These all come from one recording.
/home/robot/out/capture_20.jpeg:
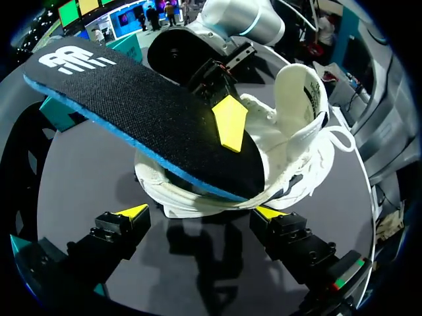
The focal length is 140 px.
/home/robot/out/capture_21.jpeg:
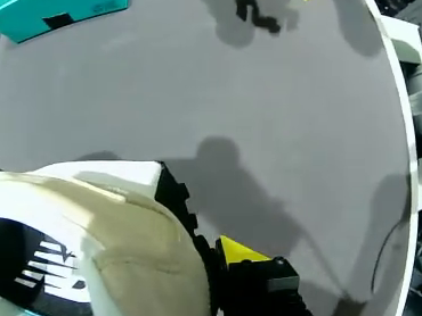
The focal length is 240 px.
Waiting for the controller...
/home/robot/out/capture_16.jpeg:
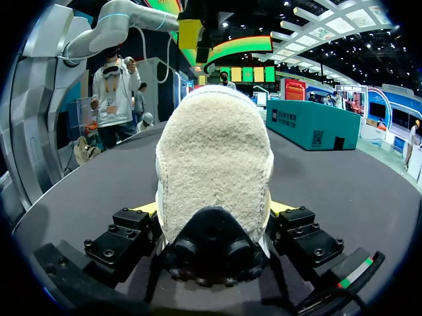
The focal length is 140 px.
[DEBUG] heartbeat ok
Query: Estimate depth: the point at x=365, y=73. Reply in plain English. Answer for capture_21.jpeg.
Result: 438mm, roughly.
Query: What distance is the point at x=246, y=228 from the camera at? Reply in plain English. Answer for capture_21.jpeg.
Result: That's 412mm.
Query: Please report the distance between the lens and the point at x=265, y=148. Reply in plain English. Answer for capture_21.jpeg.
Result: Somewhere near 417mm.
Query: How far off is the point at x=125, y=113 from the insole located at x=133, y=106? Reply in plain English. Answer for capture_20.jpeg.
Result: Somewhere around 7mm.
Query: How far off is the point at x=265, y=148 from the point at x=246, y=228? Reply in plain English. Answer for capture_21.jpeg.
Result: They're about 144mm apart.
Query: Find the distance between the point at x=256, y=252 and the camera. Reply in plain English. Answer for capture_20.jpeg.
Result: It's about 149mm away.
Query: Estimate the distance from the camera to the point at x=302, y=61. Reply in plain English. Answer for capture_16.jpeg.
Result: About 5188mm.
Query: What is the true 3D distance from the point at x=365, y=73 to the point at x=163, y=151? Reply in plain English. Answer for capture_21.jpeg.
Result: About 465mm.
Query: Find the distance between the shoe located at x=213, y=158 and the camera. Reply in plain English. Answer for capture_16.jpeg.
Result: Its depth is about 60mm.
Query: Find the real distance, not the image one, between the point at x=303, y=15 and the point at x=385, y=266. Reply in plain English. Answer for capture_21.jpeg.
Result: ~623mm
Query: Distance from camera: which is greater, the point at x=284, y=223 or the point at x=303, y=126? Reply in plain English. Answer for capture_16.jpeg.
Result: Probably the point at x=303, y=126.
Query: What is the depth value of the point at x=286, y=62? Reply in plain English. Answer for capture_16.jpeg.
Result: It's 5720mm away.
